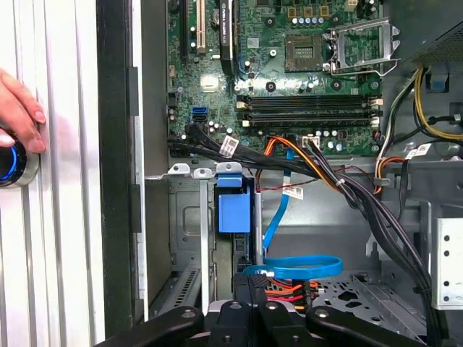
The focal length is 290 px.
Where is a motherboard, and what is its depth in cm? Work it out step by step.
Pixel: (251, 77)
Endpoints: (168, 78), (380, 78)
Apparent span = 380 - 168 = 212 px
Physical span ~ 24.4 cm
Distance from the camera = focal length * physical span / apparent span = 290 * 24.4 / 212 = 33.4 cm
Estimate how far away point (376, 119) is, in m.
0.309
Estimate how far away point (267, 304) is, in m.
0.124
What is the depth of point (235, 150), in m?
0.268
